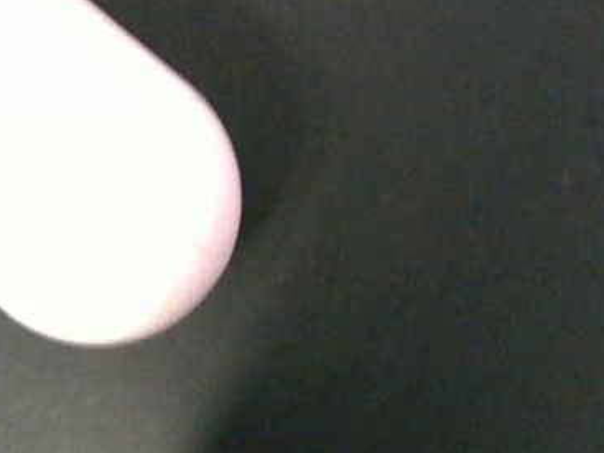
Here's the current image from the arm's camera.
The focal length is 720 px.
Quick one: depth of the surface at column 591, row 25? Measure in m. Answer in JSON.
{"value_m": 0.101}
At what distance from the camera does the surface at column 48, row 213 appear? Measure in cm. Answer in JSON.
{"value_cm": 9.0}
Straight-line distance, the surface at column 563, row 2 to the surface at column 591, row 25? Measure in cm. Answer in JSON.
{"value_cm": 0.5}
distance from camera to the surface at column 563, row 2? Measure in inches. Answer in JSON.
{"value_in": 4.0}
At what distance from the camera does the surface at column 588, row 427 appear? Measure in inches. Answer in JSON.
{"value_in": 4.2}
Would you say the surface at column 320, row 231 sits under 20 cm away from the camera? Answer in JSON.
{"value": true}
